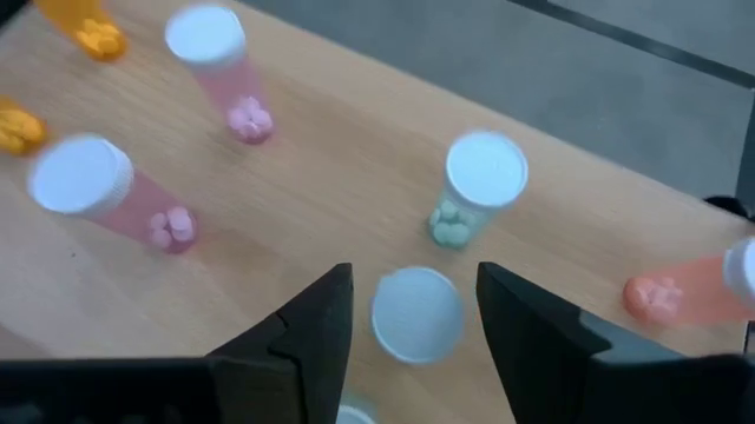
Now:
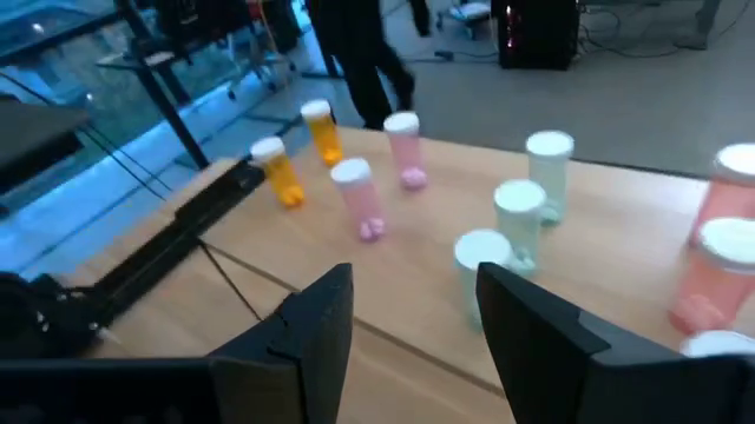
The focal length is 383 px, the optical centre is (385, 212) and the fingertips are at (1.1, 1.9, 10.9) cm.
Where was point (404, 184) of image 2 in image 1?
[233, 136]
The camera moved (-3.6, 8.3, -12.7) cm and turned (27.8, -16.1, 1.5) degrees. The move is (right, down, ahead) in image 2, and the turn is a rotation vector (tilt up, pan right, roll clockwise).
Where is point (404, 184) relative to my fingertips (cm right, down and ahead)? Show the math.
Match in image 1: (233, 136)
Lens distortion: small
With the camera's turn undone = (233, 136) rotated by (-27.8, 16.1, -1.5) degrees = (348, 329)
Parallax in y = 329 - 184 = 145 px
Pixels from centre = 329 - 212 = 117 px
Depth = (focal length * move down - pixels from centre * move ahead) / parallax = (383 * 8.3 - 117 * (-12.7)) / 145 = (3178.9 - (-1485.9)) / 145 = 4664.8 / 145 = 32.2 cm
Right of the camera = (x - centre x) * depth / focal length = (404 - 385) * 32.2 / 383 = 1.6 cm
Down from the camera = (y - centre y) * depth / focal length = (184 - 212) * 32.2 / 383 = -2.4 cm
Offset = (right, down, depth) - fingertips = (1.6, -2.4, 32.2) - (1.1, 1.9, 10.9) = (0.5, -4.3, 21.3) cm
Between the fingers? no
